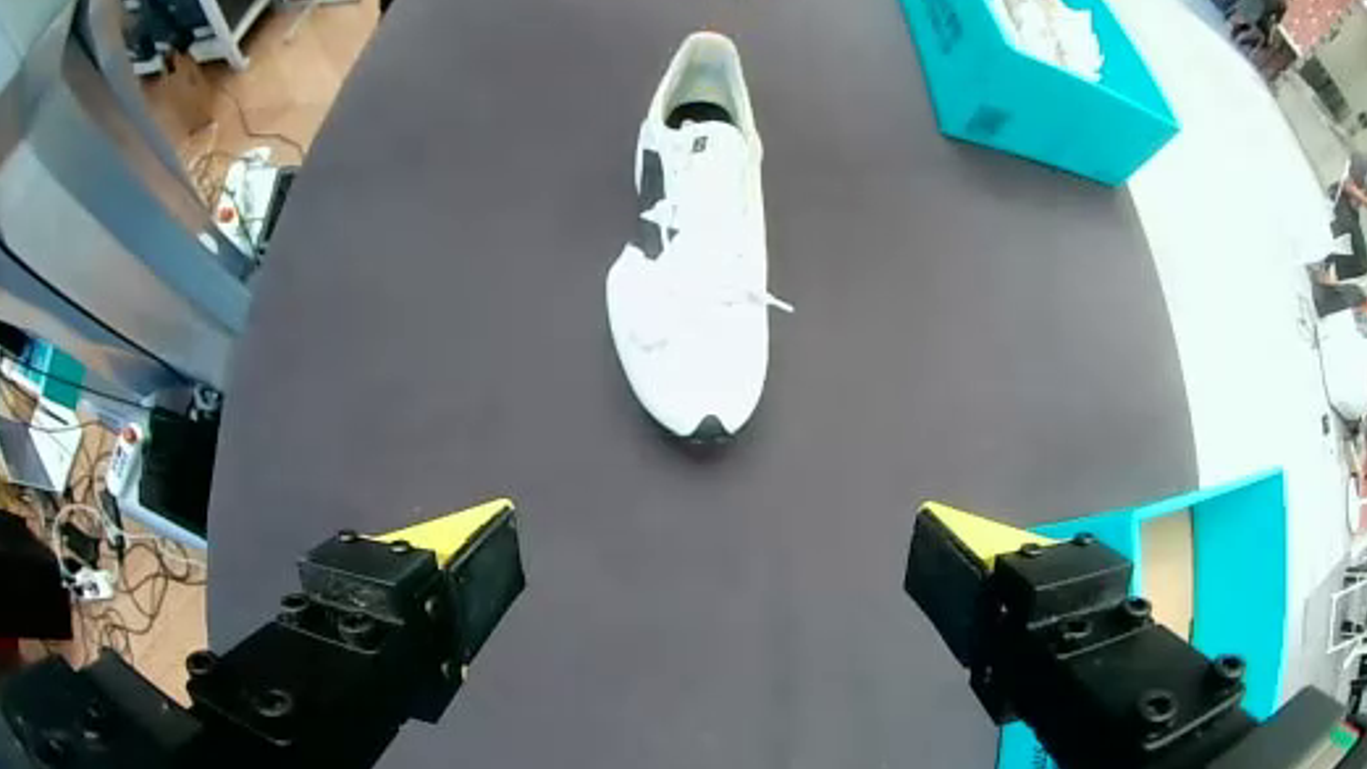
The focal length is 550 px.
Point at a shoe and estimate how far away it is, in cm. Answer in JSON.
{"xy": [688, 297], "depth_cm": 34.5}
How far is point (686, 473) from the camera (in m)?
0.37
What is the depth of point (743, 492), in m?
0.37
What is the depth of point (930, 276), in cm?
46.8
